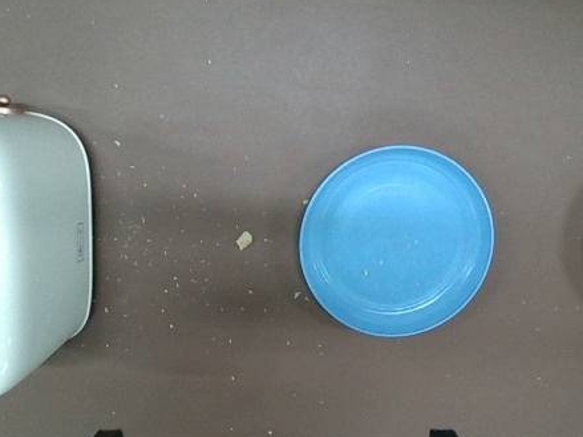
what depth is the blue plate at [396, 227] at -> ~53.7 centimeters
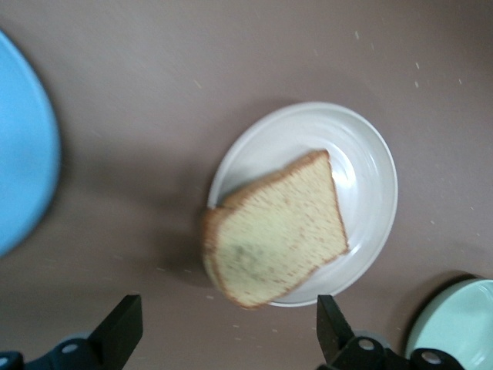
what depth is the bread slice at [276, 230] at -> ~26.2 centimeters
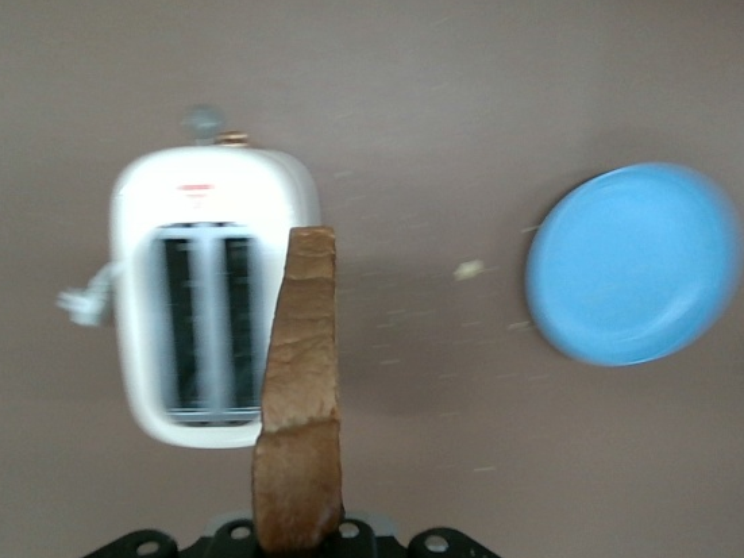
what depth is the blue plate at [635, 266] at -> ~52.9 centimeters
